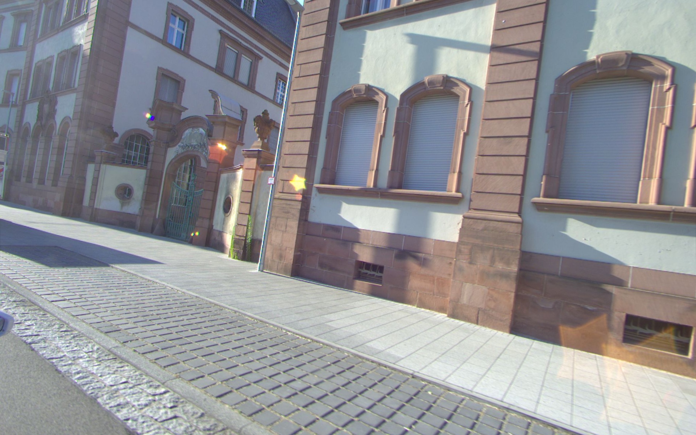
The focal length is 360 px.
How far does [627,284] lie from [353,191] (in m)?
5.67

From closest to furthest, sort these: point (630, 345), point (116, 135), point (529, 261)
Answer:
point (630, 345) → point (529, 261) → point (116, 135)

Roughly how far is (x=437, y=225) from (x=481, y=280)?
1488 millimetres

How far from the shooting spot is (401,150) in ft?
27.6

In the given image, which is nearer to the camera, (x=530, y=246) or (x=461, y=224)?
(x=530, y=246)

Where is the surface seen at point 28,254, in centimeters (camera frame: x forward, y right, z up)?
(793, -713, -59)

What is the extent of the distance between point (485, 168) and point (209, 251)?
31.5 ft

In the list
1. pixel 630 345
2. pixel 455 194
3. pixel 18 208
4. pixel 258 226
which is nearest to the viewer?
pixel 630 345

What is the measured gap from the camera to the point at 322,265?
30.4 feet

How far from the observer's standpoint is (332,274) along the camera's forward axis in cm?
904

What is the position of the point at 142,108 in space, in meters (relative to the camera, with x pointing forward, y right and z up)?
(21.03, -12.19, 6.68)

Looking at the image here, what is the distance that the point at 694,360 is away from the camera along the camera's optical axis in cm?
532

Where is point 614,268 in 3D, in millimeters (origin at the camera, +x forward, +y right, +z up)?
(5968, 4428, -655)

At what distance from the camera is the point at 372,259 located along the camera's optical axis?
8483 millimetres

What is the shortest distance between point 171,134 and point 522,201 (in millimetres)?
15574

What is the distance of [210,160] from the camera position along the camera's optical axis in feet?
46.7

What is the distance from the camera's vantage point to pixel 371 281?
8.70 m

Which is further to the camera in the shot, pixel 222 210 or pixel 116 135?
pixel 116 135

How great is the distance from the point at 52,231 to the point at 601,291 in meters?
16.1

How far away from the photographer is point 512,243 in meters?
6.68

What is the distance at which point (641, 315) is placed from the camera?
5.69 meters

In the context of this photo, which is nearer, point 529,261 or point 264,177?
point 529,261

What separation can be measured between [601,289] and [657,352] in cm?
112
